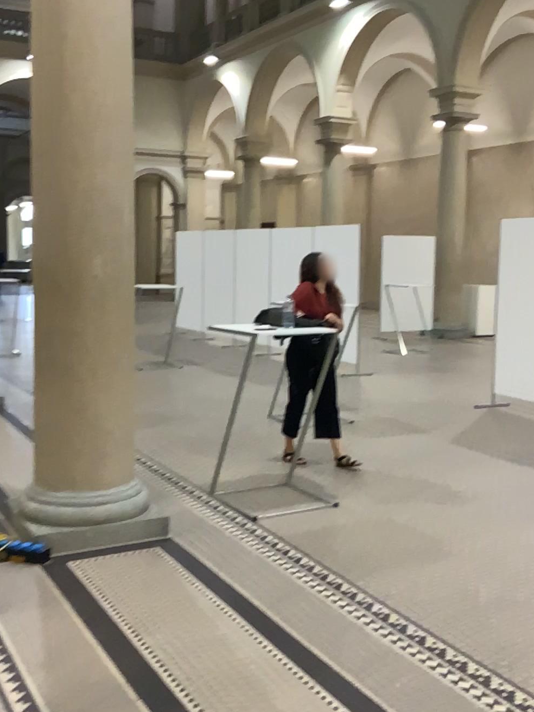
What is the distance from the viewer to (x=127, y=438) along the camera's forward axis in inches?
186

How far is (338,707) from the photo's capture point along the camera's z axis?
300 centimetres

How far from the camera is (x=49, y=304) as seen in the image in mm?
4530

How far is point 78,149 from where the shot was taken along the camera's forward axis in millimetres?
4424

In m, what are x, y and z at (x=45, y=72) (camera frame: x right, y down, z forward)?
(-1.13, -1.45, 4.41)

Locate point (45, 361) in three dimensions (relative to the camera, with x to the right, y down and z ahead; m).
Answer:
(-1.16, 0.03, 4.59)

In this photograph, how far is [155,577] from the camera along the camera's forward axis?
4130mm

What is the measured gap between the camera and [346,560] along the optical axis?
442 centimetres

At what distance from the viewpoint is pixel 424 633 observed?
11.8 feet

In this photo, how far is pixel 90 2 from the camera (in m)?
4.33

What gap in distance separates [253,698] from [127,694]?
439 mm

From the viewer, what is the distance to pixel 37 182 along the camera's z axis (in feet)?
14.6

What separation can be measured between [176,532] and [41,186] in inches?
77.5

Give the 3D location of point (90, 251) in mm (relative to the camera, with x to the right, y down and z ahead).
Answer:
(-911, -541, 4490)
